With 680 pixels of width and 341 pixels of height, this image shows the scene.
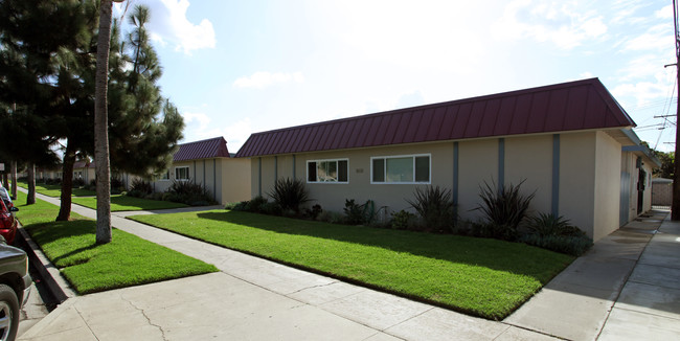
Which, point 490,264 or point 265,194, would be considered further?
point 265,194

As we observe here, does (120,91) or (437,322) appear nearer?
(437,322)

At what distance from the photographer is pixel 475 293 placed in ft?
16.0

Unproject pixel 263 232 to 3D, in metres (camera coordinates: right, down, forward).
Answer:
(-2.13, 1.73, 10.06)

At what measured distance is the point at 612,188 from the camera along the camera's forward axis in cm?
1013

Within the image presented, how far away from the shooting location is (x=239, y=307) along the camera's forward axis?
4629 millimetres

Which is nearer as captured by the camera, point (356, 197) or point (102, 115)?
point (102, 115)

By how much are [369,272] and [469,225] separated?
16.4 ft

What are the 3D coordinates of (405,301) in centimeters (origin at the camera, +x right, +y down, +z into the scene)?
(86, 173, 478)

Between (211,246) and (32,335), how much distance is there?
4.65m

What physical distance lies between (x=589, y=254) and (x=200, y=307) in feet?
24.4

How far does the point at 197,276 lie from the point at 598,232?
9.18 m

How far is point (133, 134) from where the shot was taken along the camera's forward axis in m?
11.4

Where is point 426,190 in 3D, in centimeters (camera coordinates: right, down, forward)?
(256, 60, 1075)

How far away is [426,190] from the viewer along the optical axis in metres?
10.8

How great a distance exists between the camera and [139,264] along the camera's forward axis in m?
6.47

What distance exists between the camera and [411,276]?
565 centimetres

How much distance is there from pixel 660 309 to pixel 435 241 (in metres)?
4.41

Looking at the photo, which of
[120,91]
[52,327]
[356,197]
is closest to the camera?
[52,327]

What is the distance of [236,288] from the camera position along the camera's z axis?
5.38 meters

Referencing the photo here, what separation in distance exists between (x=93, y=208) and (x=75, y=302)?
1533 cm

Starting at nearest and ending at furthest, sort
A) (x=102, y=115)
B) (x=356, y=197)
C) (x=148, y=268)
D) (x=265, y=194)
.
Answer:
(x=148, y=268)
(x=102, y=115)
(x=356, y=197)
(x=265, y=194)

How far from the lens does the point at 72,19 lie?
35.7ft
